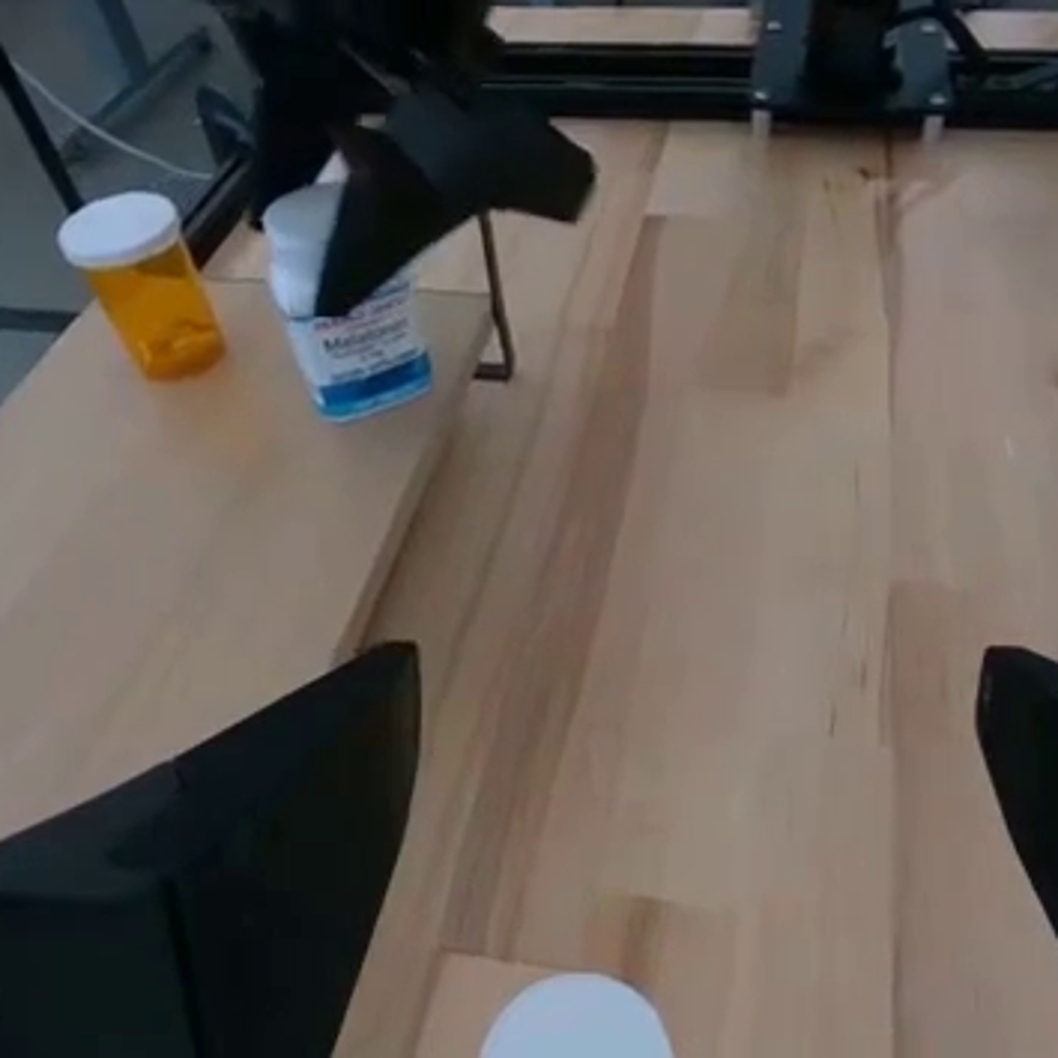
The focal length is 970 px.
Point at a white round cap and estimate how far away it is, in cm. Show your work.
Location: (124, 225)
Opposite edges: (61, 245), (177, 216)
Apparent size = sqrt((177 - 61)^2 + (245 - 216)^2) = 120 px
Actual size ≈ 4.6 cm
Distance = focal length * actual size / apparent size = 970 * 4.6 / 120 = 37.2 cm
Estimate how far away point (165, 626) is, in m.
0.331
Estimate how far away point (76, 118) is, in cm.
256.6
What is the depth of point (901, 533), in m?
0.401
